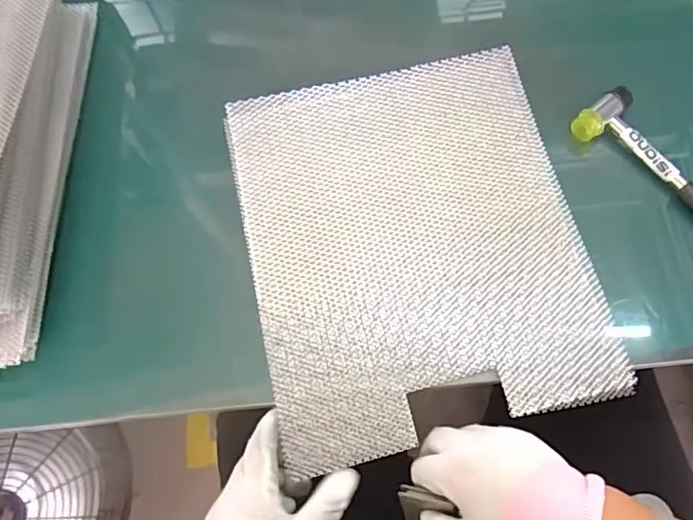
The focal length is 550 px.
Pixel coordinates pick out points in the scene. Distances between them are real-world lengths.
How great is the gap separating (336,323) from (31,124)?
29.6cm

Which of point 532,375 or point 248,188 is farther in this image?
point 248,188

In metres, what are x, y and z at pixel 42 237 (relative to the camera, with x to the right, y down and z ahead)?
(-0.243, -0.018, 0.486)

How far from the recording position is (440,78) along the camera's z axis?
20.16 inches

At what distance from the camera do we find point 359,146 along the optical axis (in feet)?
1.670

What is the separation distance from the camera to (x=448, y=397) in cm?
114.5

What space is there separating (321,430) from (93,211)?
692mm

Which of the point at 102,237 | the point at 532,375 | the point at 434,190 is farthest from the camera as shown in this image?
the point at 102,237

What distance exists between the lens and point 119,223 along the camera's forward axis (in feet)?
3.273

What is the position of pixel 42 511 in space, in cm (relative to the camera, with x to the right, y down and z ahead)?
(-47.1, 39.6, 93.0)

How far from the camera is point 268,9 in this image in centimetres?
68.5

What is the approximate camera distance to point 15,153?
0.473m

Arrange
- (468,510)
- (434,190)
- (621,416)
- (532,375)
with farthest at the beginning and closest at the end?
(621,416)
(434,190)
(532,375)
(468,510)

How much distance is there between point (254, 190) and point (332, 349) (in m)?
0.160

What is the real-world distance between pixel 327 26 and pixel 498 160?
1.103ft

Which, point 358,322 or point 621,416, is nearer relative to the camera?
point 358,322

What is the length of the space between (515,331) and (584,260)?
0.083 metres

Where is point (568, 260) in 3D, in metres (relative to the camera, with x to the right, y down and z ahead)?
(0.189, 0.000, 0.443)

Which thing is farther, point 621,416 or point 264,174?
point 621,416

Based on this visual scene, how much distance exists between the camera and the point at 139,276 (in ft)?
3.415

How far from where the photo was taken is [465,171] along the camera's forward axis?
19.22 inches

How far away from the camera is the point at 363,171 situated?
0.502 meters

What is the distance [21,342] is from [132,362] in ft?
1.937
